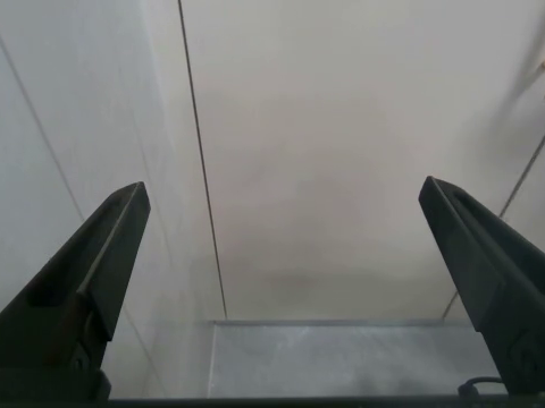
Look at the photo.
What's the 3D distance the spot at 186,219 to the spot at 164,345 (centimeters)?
16.5 cm
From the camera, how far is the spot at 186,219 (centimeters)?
49.8 cm
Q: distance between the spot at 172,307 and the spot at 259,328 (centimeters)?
38.0 cm
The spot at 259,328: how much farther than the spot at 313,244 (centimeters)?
23.0 cm
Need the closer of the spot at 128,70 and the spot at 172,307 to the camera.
the spot at 128,70
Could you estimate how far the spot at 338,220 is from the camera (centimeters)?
51.7 cm
